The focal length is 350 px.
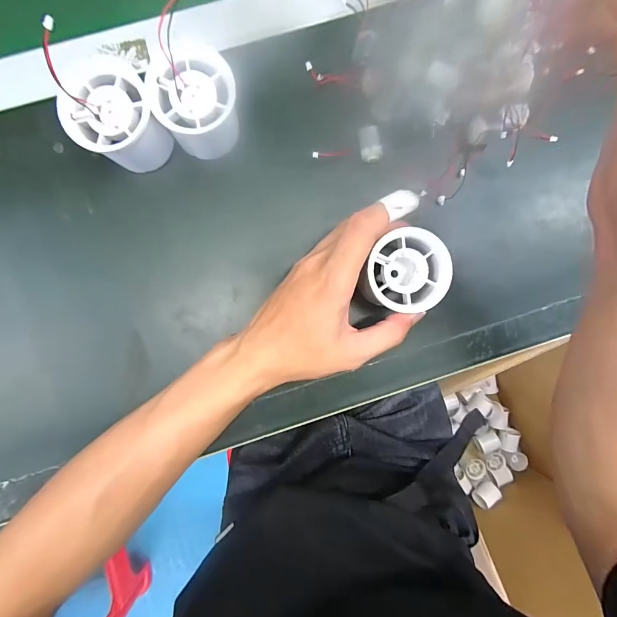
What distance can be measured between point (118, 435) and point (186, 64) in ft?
0.826

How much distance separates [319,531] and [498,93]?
40.6cm

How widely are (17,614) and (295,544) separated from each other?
0.687 ft

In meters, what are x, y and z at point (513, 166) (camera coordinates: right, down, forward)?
(0.160, -0.111, 0.275)

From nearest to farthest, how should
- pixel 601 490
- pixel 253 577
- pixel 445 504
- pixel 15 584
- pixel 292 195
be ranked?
pixel 15 584 < pixel 601 490 < pixel 253 577 < pixel 445 504 < pixel 292 195

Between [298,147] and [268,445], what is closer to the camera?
[268,445]

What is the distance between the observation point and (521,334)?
29.6 cm

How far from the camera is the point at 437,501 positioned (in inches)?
15.26

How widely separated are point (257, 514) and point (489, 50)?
443mm

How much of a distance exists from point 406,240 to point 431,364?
0.380 ft

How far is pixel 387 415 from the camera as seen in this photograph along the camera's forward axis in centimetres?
43.1

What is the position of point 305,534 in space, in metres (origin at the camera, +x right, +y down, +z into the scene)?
(-0.004, 0.218, 0.341)

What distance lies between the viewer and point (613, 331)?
0.619ft

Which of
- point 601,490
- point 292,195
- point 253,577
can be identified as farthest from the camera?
point 292,195

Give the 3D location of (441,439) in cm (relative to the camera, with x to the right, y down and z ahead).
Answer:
(16.3, 16.2, 44.2)

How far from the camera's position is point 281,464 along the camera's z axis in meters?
0.413

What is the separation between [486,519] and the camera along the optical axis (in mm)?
974

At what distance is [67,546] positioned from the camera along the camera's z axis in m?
0.212

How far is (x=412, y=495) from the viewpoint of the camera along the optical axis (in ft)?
1.223

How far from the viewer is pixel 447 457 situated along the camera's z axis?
438 mm

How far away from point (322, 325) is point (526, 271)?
19.9 centimetres

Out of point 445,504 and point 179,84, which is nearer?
point 179,84

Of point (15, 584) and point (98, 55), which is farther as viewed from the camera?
point (98, 55)
